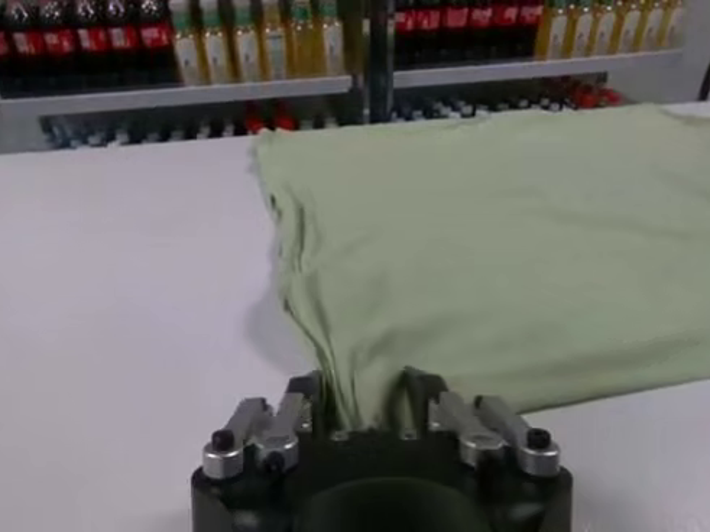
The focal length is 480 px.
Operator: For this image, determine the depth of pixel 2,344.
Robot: 27.4 cm
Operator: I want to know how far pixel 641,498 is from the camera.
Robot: 20.7 cm
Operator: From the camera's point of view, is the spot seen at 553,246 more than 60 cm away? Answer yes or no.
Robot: no
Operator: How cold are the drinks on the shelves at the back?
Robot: I can't tell their temperature from a photo.
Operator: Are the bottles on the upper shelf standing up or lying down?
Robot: They are standing upright in rows.
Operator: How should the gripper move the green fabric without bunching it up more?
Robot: Pinch it lightly by an edge, lift it a little, and move it slowly so it stays smooth.
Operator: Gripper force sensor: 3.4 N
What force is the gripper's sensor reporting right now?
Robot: The gripper force sensor reads 3.4 N.
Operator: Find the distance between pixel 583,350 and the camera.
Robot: 26.9 cm
